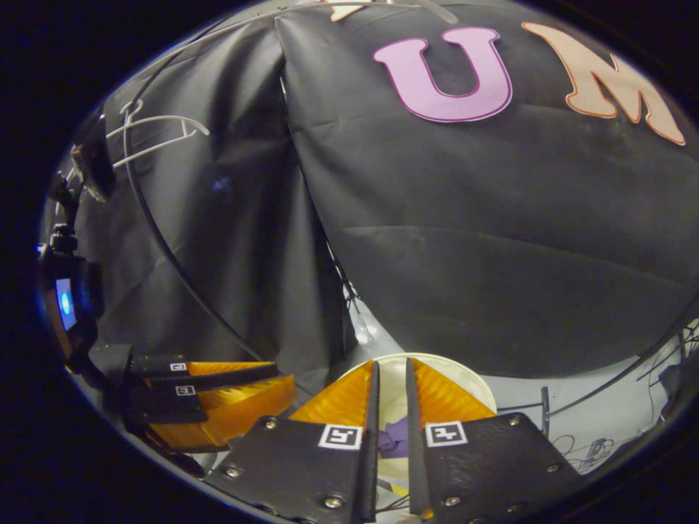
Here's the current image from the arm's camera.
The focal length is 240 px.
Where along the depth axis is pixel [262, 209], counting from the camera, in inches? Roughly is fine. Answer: 24 in
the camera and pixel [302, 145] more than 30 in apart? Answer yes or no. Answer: no
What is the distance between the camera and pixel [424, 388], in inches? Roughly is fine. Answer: 4 in
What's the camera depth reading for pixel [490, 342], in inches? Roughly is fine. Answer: 23 in
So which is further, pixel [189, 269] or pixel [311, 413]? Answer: pixel [189, 269]
